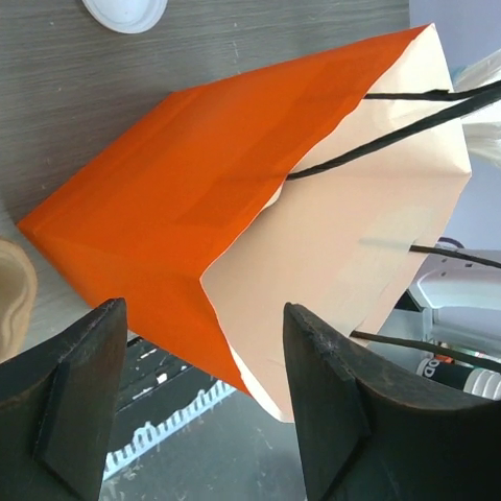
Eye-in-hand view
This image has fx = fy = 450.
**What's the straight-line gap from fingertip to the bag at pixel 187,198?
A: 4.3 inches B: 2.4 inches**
A

